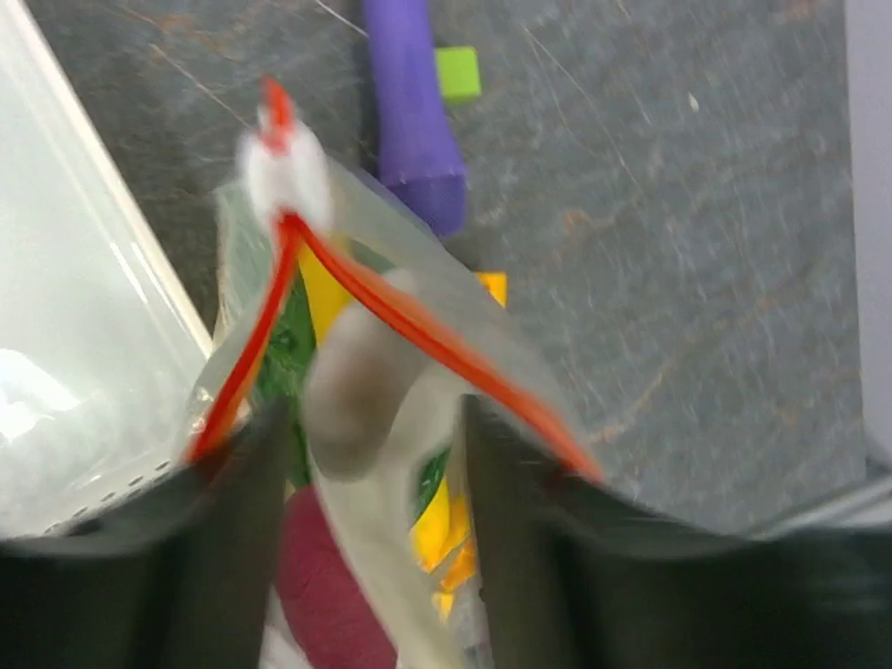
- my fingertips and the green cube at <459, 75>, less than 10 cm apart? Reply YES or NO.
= NO
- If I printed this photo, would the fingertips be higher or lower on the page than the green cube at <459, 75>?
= lower
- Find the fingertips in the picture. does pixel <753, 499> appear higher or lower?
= lower
